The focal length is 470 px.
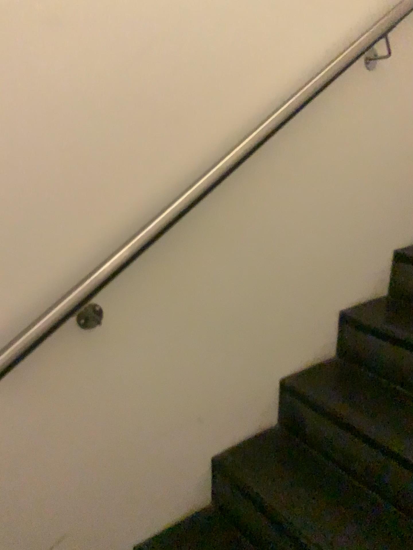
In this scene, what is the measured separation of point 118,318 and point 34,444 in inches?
12.9

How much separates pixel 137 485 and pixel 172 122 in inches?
36.5

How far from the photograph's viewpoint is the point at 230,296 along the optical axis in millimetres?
1259

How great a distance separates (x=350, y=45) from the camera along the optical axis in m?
1.22

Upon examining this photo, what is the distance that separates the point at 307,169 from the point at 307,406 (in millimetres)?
705

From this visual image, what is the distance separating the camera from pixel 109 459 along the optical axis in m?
1.15

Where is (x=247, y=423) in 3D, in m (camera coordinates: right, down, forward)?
(0.13, 0.48, 1.45)

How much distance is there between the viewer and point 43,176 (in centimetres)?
88

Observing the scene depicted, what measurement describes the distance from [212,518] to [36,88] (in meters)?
1.23

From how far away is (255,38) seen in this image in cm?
110

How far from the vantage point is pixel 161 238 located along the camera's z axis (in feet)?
3.54

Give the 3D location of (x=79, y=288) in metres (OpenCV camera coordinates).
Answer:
(-0.25, 0.04, 0.92)

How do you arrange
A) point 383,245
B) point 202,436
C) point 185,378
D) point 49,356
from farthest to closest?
1. point 383,245
2. point 202,436
3. point 185,378
4. point 49,356

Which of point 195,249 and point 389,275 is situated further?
point 389,275

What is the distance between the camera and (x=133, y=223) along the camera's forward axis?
1025mm

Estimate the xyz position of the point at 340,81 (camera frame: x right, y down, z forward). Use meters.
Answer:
(0.38, -0.54, 1.33)

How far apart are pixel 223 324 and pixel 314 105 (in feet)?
2.14

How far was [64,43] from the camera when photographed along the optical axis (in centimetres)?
85

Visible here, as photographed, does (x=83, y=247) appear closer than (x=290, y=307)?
Yes

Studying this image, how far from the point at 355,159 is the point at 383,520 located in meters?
1.01

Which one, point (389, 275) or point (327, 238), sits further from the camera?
point (389, 275)

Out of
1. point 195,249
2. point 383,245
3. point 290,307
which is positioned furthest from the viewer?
point 383,245

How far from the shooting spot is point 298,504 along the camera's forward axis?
1.21m
